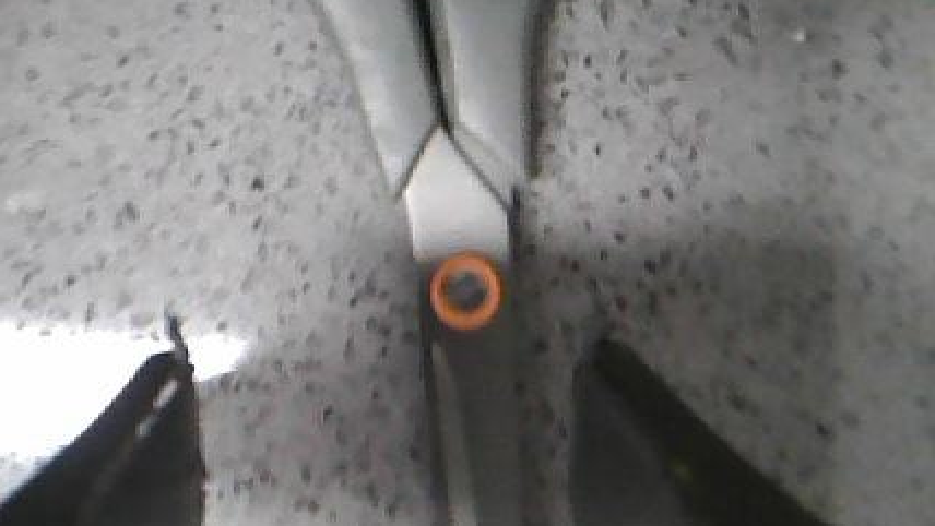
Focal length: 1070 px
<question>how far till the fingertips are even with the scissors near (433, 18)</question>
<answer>0.065 m</answer>
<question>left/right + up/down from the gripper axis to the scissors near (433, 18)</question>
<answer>Right: 0.008 m, up: 0.029 m</answer>
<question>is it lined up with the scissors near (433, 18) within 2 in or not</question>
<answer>Yes</answer>
